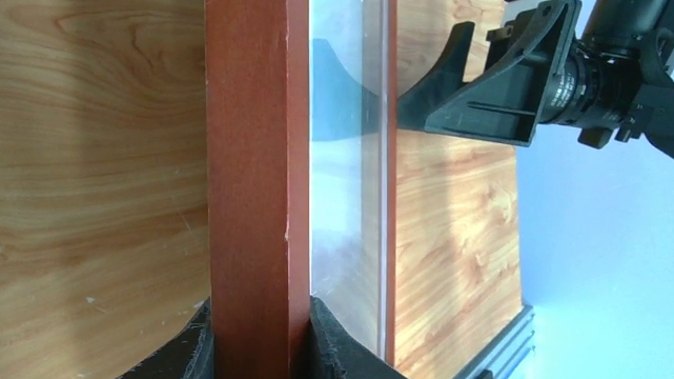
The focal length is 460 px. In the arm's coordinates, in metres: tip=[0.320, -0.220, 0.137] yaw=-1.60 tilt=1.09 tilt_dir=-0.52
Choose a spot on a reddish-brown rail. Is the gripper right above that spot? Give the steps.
Reddish-brown rail: pixel (259, 155)
Going straight down, the gripper lands at: (105, 284)
Offset right in the image ≈ -0.033 m (measured in the arm's xy plane; from this camera angle, the point appears right of the landing spot)
Offset up in the image ≈ 0.039 m
Image right, in the arm's axes = (cos(yaw), sin(yaw)) = (cos(-1.60), sin(-1.60)) = (-0.029, -1.000)
Image up, in the arm's axes = (-sin(yaw), cos(yaw)) = (1.000, -0.029)
Move = offset right * image right + offset up * image up = -0.033 * (-0.029, -1.000) + 0.039 * (1.000, -0.029) = (0.040, 0.032) m
Target = tip + move = (0.320, -0.220) + (0.040, 0.032) = (0.360, -0.188) m
Length of the move = sqrt(0.040^2 + 0.032^2) = 0.051 m
Lined up (within 0.02 m)? 0.051 >= 0.02, so no
